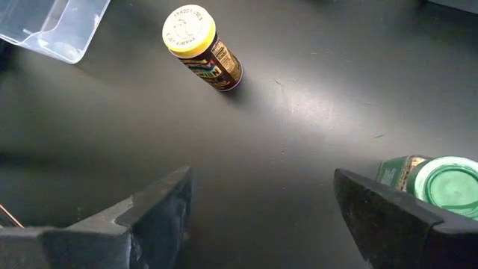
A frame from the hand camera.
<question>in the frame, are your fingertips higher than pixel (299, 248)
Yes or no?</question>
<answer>Yes</answer>
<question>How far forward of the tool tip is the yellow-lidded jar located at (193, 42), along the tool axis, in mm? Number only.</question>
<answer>141</answer>
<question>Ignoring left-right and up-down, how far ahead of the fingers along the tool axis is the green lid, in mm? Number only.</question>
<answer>34</answer>
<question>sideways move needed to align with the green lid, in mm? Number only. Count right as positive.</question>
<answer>115</answer>
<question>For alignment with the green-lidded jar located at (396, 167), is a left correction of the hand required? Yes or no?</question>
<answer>No</answer>
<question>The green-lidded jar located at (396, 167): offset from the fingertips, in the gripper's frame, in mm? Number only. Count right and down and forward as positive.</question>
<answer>[119, 41, 85]</answer>
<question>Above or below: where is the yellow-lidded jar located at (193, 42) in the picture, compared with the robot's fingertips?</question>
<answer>Above</answer>
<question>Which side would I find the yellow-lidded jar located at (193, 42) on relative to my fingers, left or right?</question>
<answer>left</answer>
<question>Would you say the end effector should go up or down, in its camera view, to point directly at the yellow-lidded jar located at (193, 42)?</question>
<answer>up</answer>
